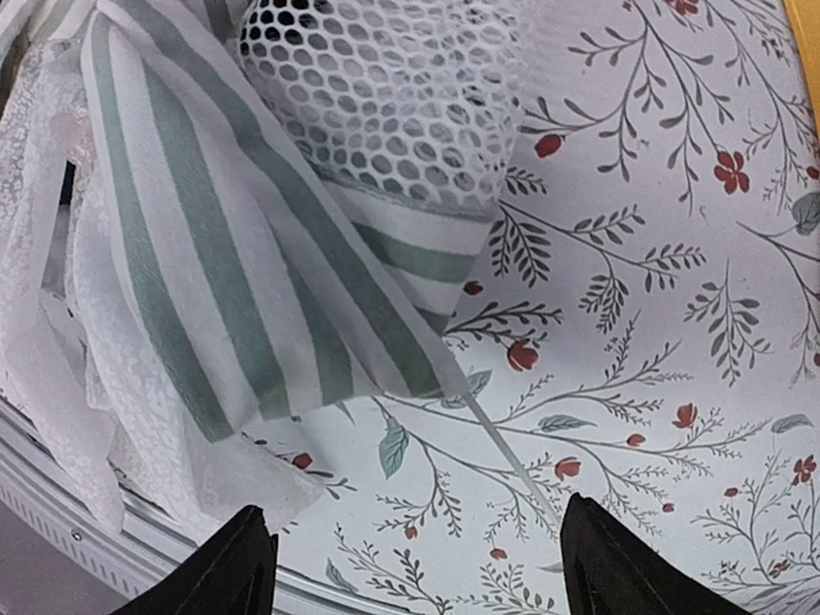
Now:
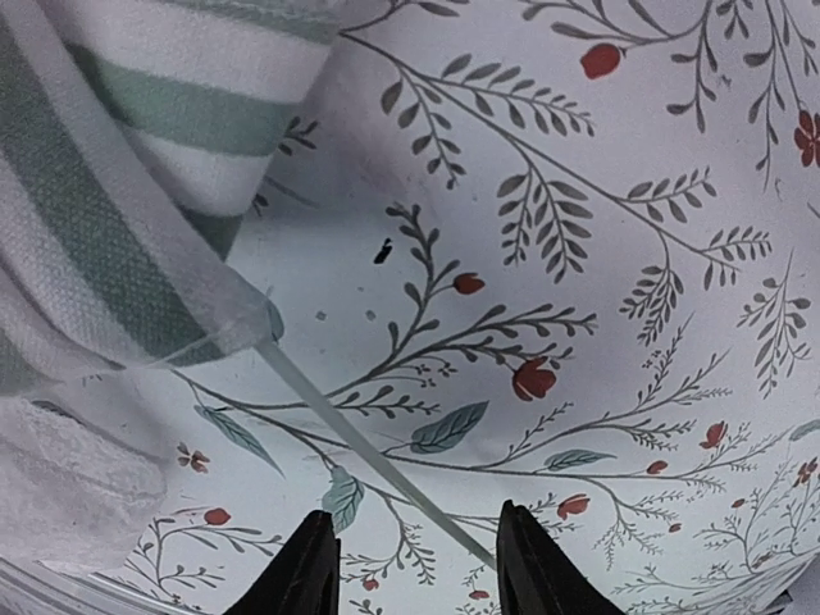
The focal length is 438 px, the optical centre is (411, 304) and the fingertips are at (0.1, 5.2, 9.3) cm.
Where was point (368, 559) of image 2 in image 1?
[410, 504]
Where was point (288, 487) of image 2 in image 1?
[357, 434]
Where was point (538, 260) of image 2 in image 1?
[516, 273]
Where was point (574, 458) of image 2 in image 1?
[561, 422]
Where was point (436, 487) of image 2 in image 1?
[460, 438]
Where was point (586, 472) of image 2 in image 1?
[573, 436]
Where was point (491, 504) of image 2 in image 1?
[501, 457]
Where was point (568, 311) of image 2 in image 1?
[540, 307]
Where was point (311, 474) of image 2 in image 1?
[373, 423]
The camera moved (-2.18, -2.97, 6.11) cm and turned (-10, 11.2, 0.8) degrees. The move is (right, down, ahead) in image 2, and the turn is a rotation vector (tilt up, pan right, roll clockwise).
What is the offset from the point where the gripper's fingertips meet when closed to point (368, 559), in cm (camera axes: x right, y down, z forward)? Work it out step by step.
Same point in image 1: (410, 504)
Lens distortion: too large to triangulate
Estimated depth ≈ 13.2 cm
Right of the camera ≈ -1.5 cm
Down from the camera ≈ 8.7 cm
From the fingertips = (right, down, depth) - fingertips = (-1.5, 8.7, 13.2) - (0.1, 5.2, 9.3) = (-1.6, 3.5, 3.9) cm
Is that point where the fingertips would close? no
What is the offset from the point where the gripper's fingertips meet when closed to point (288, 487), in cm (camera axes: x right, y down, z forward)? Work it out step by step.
Same point in image 1: (357, 434)
Lens distortion: too large to triangulate
Estimated depth ≈ 11.8 cm
Right of the camera ≈ -3.6 cm
Down from the camera ≈ 5.4 cm
From the fingertips = (right, down, depth) - fingertips = (-3.6, 5.4, 11.8) - (0.1, 5.2, 9.3) = (-3.7, 0.2, 2.5) cm
Is that point where the fingertips would close? no
